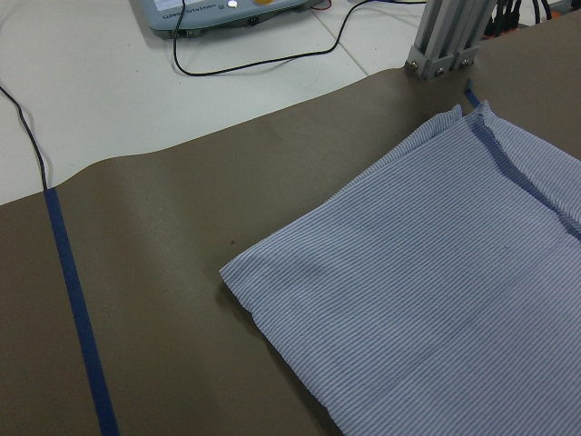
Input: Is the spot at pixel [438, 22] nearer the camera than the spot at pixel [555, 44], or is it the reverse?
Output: The spot at pixel [438, 22], by the look of it.
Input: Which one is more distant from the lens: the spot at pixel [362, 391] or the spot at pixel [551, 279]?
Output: The spot at pixel [551, 279] is the farther one.
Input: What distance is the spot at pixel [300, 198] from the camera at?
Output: Depth: 35.8 centimeters.
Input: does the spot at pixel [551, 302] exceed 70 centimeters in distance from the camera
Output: No
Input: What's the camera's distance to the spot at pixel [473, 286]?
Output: It's about 31.6 centimeters away.
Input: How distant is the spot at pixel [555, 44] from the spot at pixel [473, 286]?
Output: Looks like 33.5 centimeters.
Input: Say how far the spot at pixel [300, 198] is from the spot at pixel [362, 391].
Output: Roughly 15.9 centimeters in a straight line.
